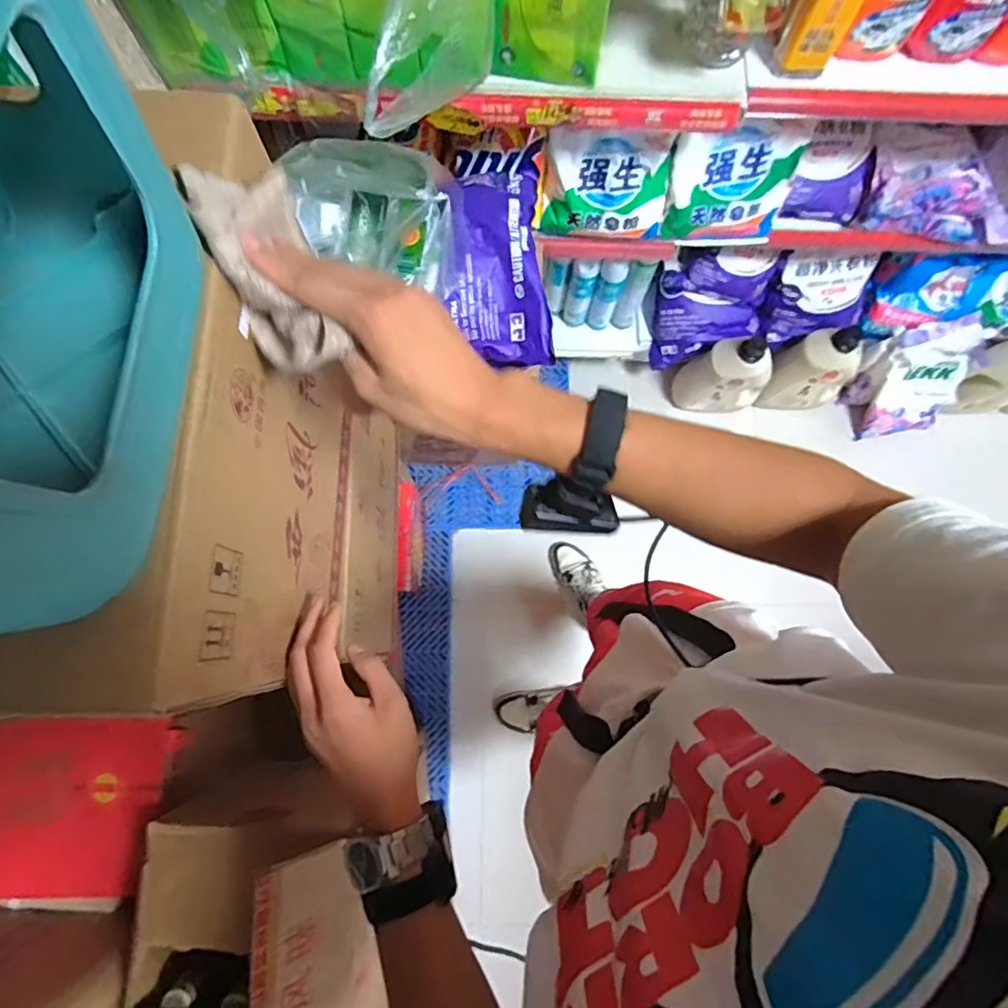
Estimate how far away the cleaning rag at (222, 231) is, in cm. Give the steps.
Edge pixels: (211, 171), (297, 374)
Physical size ≈ 13.6 cm
Apparent size = √((297 − 211)² + (374 − 171)²) = 220 px
Focal length ≈ 560 px
Depth = focal length × physical size / apparent size = 560 × 13.6 / 220 = 34.6 cm
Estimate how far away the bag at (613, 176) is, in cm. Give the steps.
Edge pixels: (541, 180), (669, 180)
Physical size ≈ 24.6 cm
Apparent size = 669 − 541 = 128 px
Depth = focal length × physical size / apparent size = 560 × 24.6 / 128 = 107.6 cm
